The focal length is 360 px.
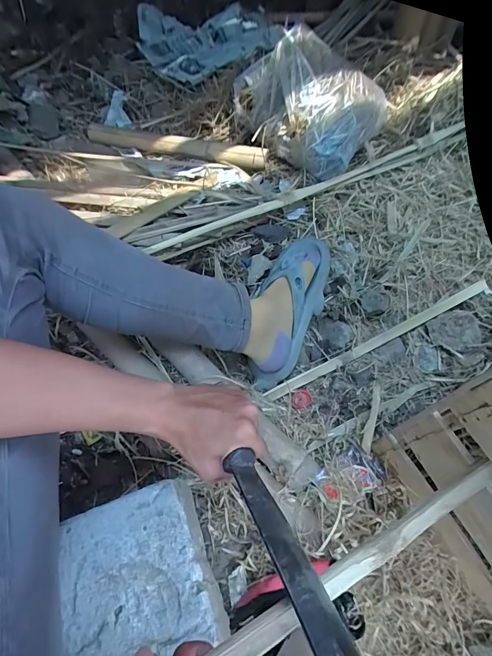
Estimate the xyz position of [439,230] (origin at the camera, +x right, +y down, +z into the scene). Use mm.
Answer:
(419, -211, 783)

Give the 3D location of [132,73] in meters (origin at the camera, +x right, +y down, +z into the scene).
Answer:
(-0.344, -0.775, 1.102)

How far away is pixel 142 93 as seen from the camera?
3.362 ft

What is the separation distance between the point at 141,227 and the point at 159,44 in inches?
34.41

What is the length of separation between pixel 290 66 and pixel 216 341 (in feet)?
1.910

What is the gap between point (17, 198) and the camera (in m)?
0.404

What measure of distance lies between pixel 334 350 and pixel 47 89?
106.0 centimetres

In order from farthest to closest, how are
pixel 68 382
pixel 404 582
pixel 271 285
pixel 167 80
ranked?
pixel 167 80 → pixel 271 285 → pixel 404 582 → pixel 68 382

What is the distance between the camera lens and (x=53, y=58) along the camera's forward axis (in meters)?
1.103

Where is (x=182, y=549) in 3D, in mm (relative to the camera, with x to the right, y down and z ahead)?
(-72, 249, 408)

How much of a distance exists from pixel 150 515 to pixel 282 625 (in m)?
0.209

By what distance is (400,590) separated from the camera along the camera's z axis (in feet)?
1.502

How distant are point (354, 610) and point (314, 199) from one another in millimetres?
707

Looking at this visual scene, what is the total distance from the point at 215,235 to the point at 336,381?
369 mm

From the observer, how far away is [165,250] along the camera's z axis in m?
0.684

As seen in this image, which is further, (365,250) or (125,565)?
(365,250)

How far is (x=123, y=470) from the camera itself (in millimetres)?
559

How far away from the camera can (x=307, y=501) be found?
517 mm

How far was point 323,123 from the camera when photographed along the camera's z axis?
74.6cm

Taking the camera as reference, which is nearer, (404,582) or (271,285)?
(404,582)

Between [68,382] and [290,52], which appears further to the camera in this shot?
[290,52]

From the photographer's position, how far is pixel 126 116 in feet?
3.141

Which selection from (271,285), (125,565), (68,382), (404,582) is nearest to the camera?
(68,382)
